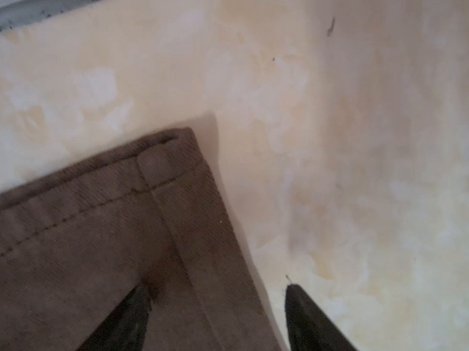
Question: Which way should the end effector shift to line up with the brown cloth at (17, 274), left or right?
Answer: left

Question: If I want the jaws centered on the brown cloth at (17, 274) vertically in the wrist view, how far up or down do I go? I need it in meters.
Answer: 0.013 up

